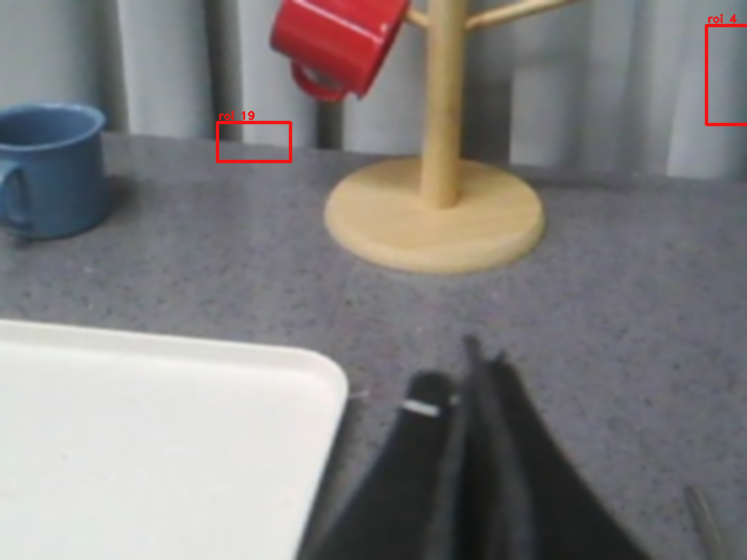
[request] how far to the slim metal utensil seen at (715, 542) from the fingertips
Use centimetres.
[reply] 35.0 centimetres
